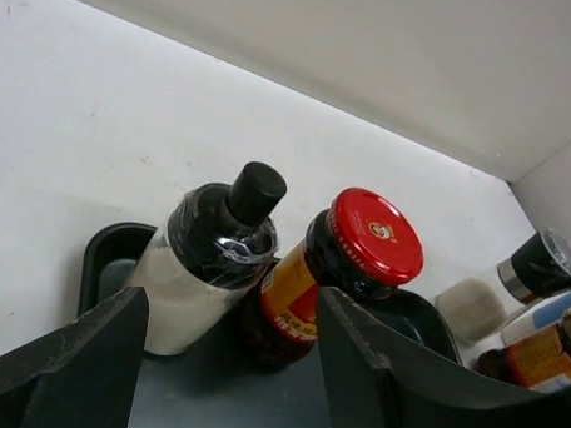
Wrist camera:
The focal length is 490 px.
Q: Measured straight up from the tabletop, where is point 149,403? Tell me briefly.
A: Relative to the tabletop, the height of point 149,403 is 0 mm.
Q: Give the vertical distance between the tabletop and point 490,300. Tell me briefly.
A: Measured up from the tabletop, point 490,300 is at 55 mm.
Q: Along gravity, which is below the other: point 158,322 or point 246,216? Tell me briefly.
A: Of point 158,322 and point 246,216, point 158,322 is lower.
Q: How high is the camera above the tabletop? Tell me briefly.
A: The lens's height over the tabletop is 283 mm.
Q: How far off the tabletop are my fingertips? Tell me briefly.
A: The fingertips are 171 mm off the tabletop.
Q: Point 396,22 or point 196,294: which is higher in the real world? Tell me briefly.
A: Of point 396,22 and point 196,294, point 396,22 is higher.
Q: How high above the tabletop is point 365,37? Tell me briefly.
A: Relative to the tabletop, the height of point 365,37 is 91 mm.
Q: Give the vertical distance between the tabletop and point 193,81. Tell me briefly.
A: Relative to the tabletop, the height of point 193,81 is 0 mm.
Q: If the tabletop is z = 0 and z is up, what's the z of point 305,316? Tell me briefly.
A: Point 305,316 is 67 mm above the tabletop.
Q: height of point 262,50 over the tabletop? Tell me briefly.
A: Point 262,50 is 18 mm above the tabletop.
